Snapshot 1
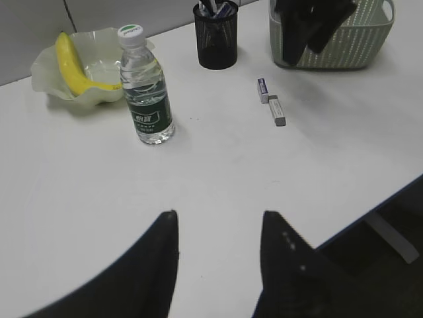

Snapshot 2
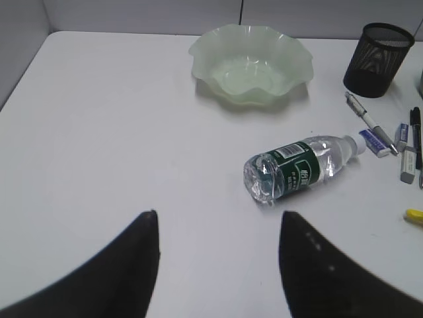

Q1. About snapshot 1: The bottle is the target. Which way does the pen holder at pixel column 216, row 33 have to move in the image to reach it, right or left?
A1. left

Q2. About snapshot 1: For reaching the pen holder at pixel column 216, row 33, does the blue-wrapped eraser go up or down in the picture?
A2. up

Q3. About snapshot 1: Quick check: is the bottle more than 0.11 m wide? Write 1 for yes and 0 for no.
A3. 0

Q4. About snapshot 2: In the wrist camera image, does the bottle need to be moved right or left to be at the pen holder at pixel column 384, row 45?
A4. right

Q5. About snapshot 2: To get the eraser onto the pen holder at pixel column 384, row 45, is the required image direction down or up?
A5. up

